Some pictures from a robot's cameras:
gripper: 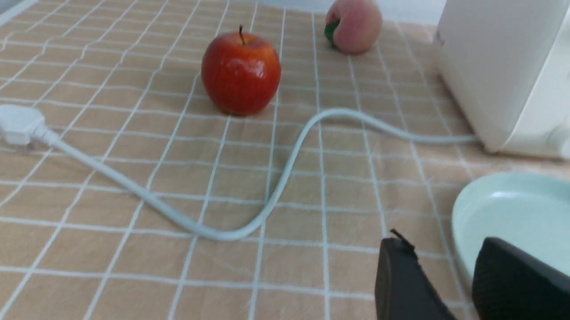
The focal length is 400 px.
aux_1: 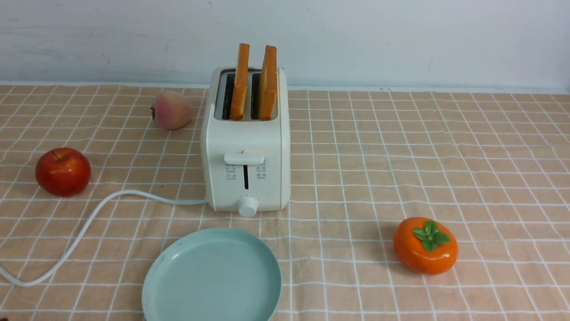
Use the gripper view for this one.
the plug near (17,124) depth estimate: 32 centimetres
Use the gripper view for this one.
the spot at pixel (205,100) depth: 43 centimetres
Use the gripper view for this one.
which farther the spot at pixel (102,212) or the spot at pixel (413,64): the spot at pixel (413,64)
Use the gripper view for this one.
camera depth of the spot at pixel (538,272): 10 centimetres
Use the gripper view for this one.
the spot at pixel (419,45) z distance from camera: 64 centimetres
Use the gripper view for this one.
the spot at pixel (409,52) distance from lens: 61 centimetres
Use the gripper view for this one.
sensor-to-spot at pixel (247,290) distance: 26 centimetres
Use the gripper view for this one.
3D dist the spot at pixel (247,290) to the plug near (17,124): 23 centimetres
